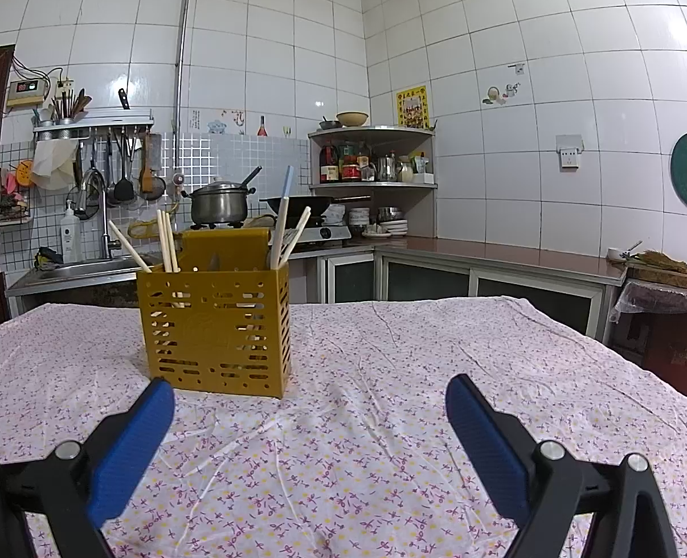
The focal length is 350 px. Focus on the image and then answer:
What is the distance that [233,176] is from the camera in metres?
1.744

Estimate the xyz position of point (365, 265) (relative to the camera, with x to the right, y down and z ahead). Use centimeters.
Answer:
(10.3, -6.2, 164.1)

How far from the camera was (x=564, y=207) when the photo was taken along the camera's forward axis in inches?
56.15

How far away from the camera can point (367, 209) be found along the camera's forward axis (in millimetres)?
2144

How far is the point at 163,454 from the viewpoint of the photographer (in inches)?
8.99

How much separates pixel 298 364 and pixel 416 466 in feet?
0.701

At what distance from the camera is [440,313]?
0.599m

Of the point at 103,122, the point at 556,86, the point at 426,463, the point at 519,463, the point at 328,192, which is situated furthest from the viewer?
the point at 328,192

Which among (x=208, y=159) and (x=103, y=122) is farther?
(x=208, y=159)

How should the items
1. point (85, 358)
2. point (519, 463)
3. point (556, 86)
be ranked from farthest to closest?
point (556, 86), point (85, 358), point (519, 463)

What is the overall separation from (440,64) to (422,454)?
7.113 feet

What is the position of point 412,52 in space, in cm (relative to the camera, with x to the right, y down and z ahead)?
(48.3, -146.4, 191.6)

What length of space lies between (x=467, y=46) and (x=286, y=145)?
1251mm

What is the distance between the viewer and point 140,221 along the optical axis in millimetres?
1423

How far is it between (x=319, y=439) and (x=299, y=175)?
1.906 metres

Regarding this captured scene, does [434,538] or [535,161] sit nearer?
[434,538]

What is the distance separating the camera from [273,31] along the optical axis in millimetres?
1730

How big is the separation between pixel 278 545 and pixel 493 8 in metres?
2.279

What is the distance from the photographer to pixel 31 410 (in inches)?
9.17

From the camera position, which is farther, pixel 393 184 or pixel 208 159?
pixel 393 184

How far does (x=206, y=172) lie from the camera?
64.41 inches

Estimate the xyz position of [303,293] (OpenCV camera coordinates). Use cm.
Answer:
(-17.1, 6.3, 151.6)

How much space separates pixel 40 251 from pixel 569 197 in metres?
2.413
